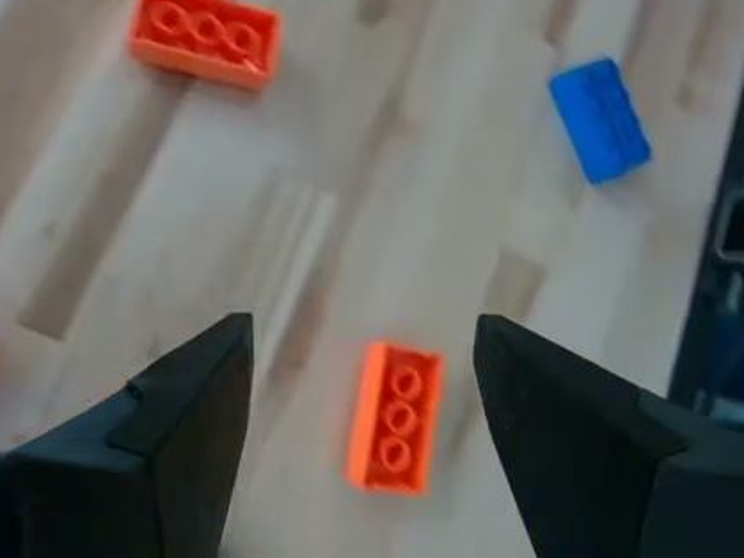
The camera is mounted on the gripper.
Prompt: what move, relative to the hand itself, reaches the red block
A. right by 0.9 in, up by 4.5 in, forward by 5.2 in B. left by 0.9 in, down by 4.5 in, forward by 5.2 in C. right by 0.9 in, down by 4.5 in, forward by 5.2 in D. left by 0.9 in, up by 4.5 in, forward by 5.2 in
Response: C

